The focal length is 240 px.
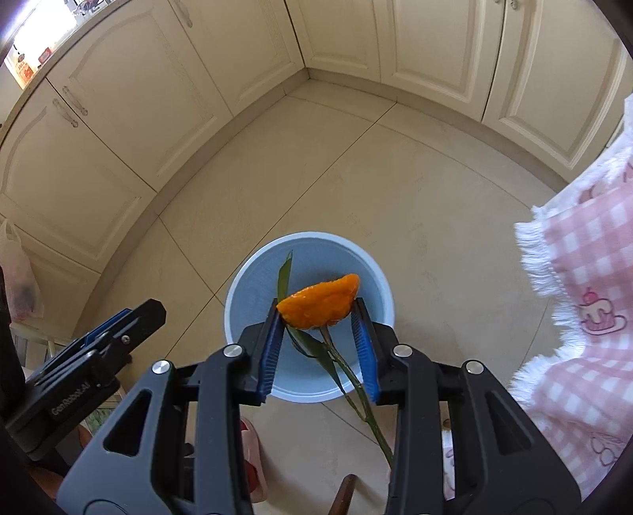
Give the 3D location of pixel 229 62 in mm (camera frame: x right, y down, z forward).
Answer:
(-330, -672, 677)

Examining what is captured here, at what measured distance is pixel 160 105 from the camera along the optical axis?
59.3 cm

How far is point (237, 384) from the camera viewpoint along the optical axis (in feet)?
0.215

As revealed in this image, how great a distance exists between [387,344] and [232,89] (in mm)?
998

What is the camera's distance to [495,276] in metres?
0.505

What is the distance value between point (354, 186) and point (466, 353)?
54.4 centimetres

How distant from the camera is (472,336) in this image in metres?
0.464

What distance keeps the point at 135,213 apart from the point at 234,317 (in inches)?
28.63

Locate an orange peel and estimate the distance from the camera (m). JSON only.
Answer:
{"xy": [320, 303], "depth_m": 0.100}

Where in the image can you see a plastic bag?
(17,277)

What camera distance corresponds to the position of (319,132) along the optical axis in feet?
2.717

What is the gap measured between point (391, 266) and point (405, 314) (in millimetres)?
124

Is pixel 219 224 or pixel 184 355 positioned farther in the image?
pixel 219 224

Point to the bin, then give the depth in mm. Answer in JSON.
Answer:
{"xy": [253, 277], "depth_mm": 380}

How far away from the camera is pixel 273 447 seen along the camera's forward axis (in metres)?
0.446

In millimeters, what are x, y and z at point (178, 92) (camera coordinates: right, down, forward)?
(-478, -515, 613)

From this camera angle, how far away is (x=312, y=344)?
12.5cm

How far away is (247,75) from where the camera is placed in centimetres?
77.3

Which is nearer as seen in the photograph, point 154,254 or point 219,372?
point 219,372

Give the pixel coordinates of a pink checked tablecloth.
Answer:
[585,277]

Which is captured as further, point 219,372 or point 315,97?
point 315,97
